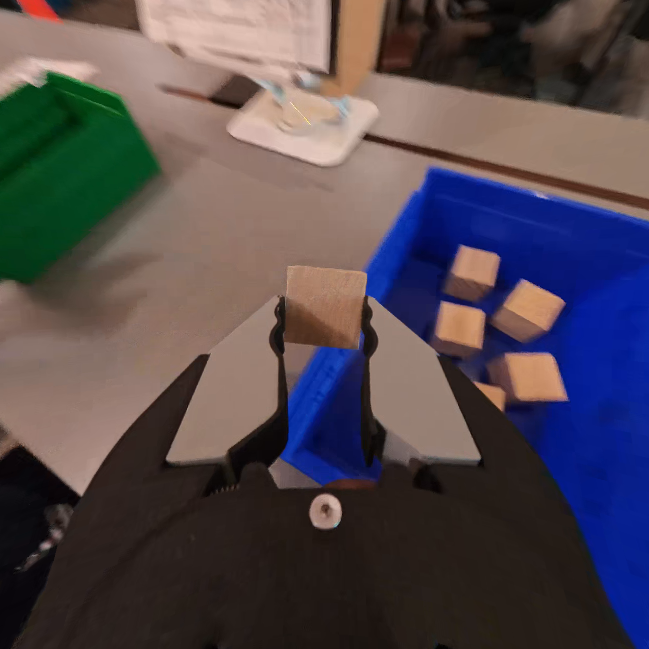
<question>Looking at this photo, what's the depth of the surface at (109, 100)? Reply in plain English.</question>
<answer>Approximately 0.39 m.</answer>
<question>Which one's nearer, the surface at (455, 19) or the surface at (512, 36)? Reply in plain English.</question>
<answer>The closer one is the surface at (455, 19).</answer>
<question>The surface at (200, 142) — depth? Reply in plain English.</question>
<answer>It's 0.48 m away.</answer>
<question>does the surface at (640, 107) sit closer to the lens than the surface at (540, 54) does
Reply YES or NO.</question>
<answer>YES</answer>
